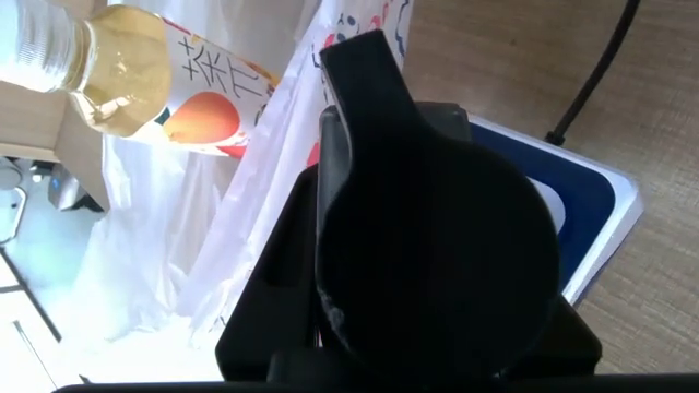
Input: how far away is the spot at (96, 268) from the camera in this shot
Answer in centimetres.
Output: It's roughly 26 cm from the lens.
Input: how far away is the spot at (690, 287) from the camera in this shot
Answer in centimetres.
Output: It's roughly 14 cm from the lens.
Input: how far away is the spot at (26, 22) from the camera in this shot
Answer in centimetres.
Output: It's roughly 14 cm from the lens.
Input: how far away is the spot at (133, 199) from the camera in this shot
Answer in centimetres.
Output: It's roughly 27 cm from the lens.
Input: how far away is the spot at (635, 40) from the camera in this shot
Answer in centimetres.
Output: It's roughly 16 cm from the lens.
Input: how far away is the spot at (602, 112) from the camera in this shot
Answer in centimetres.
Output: It's roughly 17 cm from the lens.
